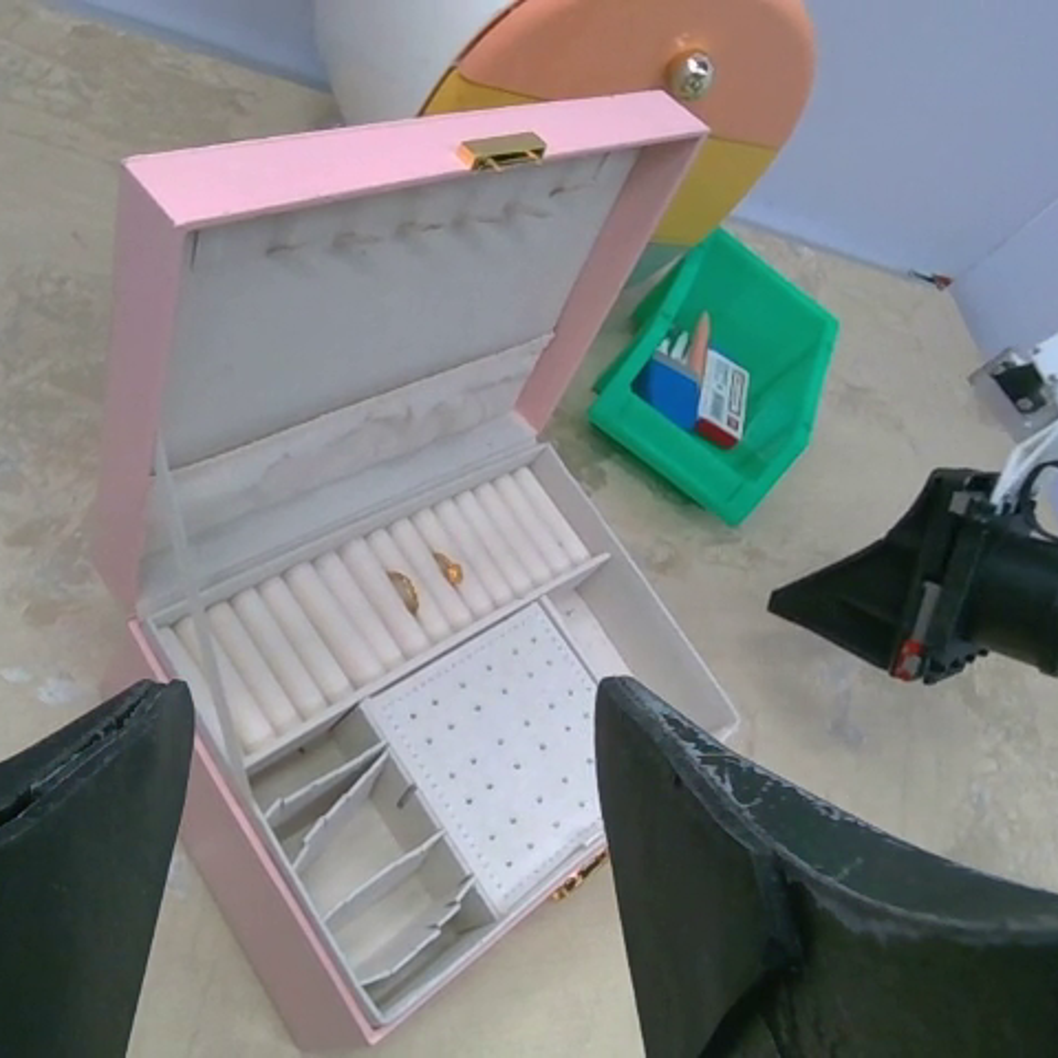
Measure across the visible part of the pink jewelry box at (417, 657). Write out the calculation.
Physical size ≈ 28.2 cm
Edge pixels: (387, 124), (436, 991)
Size in pixels = √((436 - 387)² + (991 - 124)²) = 868 px
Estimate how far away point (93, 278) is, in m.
0.503
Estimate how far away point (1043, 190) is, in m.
0.885
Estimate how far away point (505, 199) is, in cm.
33.1
